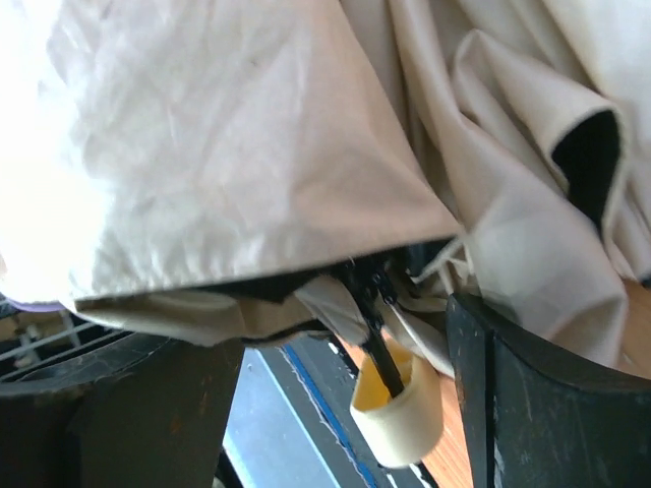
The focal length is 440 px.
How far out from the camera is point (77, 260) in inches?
3.06

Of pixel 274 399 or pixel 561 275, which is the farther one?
pixel 274 399

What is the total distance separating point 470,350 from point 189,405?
71 millimetres

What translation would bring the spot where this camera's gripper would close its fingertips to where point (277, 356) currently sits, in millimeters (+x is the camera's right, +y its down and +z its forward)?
(-44, 70, 193)

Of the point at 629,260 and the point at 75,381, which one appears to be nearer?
the point at 75,381

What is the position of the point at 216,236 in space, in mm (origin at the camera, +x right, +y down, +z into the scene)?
(-18, -1, 73)

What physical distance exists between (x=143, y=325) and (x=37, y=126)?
1.58 inches

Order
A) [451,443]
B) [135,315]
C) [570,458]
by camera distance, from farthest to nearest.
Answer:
[451,443] > [135,315] > [570,458]

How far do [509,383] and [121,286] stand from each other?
7.3cm

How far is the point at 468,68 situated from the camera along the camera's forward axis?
97 mm

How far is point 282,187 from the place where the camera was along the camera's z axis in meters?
0.072

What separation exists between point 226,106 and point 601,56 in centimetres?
7.5

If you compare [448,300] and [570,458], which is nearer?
[570,458]

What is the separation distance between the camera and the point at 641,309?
10.2cm

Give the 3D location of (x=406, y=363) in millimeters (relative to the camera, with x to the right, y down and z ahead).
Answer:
(30, 44, 159)

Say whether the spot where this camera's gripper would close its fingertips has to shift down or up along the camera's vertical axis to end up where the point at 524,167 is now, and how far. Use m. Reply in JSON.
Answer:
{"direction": "up", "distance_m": 0.034}

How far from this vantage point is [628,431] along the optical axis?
0.046 metres

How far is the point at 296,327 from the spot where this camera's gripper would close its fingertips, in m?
0.031

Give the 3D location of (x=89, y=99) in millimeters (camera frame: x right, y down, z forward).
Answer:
(-40, -24, 76)

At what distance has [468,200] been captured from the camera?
98mm

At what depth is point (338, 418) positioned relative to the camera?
0.291m

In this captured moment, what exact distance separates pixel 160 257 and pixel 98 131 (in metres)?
0.024

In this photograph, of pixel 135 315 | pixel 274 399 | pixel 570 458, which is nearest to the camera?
pixel 570 458

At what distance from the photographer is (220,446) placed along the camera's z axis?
126 millimetres

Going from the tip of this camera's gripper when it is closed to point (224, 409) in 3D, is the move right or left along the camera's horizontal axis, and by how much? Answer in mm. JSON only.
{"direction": "left", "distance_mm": 36}

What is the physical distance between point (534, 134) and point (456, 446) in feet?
0.490

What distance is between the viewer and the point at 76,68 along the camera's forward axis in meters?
0.077
